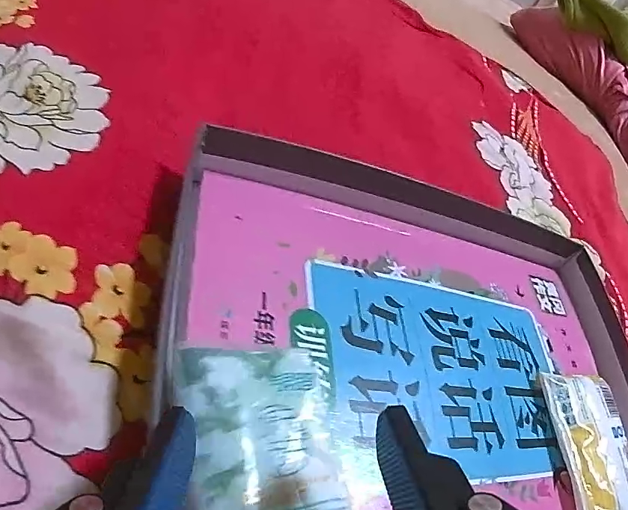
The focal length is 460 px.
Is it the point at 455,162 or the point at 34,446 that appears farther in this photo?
the point at 455,162

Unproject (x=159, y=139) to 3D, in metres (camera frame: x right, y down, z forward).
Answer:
(-0.081, -0.063, 0.232)

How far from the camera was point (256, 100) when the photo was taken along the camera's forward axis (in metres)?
0.292

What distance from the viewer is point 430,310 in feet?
0.794

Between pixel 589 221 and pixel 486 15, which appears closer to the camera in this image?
pixel 589 221

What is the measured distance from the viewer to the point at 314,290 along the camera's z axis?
21.9 cm

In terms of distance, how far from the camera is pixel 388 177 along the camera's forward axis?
261 mm

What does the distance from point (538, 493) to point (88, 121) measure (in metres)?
0.304

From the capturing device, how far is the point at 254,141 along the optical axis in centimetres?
23.3

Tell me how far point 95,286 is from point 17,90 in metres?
0.134

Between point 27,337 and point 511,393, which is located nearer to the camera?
point 27,337

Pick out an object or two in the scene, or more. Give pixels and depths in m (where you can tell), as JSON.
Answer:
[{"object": "shallow grey-rimmed tray", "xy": [186, 255]}, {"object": "green-white tissue pack", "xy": [265, 457], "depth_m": 0.132}]

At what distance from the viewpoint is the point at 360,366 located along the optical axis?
0.202 meters

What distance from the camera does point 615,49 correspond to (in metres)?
0.796

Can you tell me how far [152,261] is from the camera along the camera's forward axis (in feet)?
0.607

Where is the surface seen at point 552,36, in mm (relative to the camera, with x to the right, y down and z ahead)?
(541, -506, 857)

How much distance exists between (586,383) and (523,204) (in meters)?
0.188

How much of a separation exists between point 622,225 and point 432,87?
30.3cm
